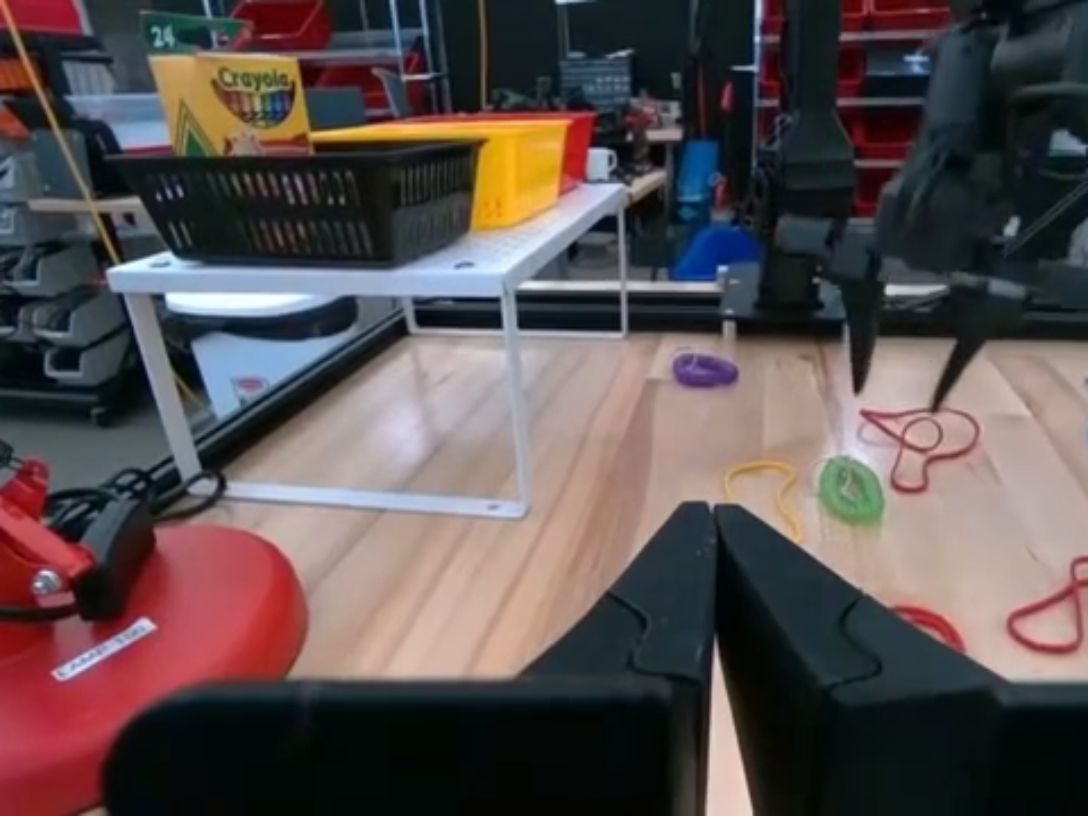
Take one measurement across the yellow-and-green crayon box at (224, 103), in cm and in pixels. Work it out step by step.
True span ≈ 7.4 cm
Edge pixels: (163, 106), (303, 101)
Span in pixels = √((303 − 163)² + (106 − 101)²) = 140 px
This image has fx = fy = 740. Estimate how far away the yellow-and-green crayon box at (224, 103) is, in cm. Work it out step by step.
Distance = focal length × true span / span in pixels = 740 × 7.4 / 140 = 39.1 cm
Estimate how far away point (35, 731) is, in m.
0.243
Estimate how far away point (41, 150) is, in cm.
215.1
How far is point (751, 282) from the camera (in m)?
0.752
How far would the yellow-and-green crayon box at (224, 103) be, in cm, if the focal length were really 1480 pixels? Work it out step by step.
Distance = focal length × true span / span in pixels = 1480 × 7.4 / 140 = 78.2 cm
